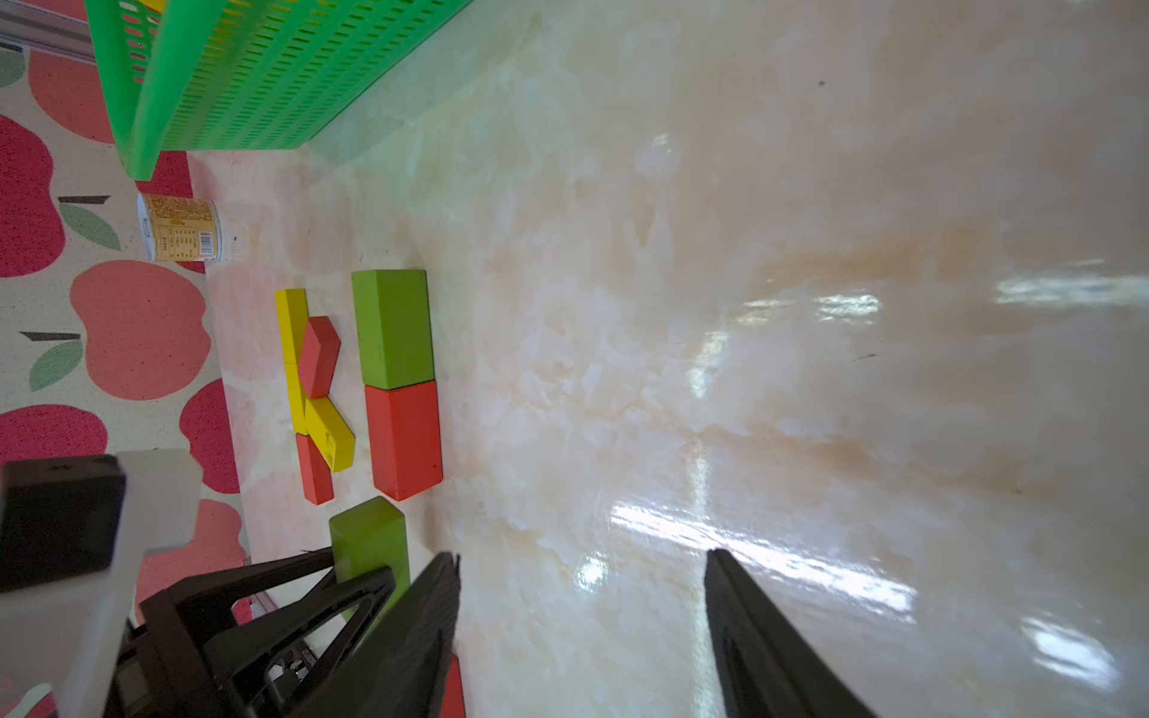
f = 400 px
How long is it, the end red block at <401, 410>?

Around 59 millimetres long.

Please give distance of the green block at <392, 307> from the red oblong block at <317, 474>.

Estimated: 233 millimetres.

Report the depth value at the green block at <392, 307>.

Its depth is about 218 millimetres.

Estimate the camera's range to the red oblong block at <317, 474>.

The depth is 360 millimetres.

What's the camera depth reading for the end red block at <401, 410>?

Somewhere near 223 millimetres.

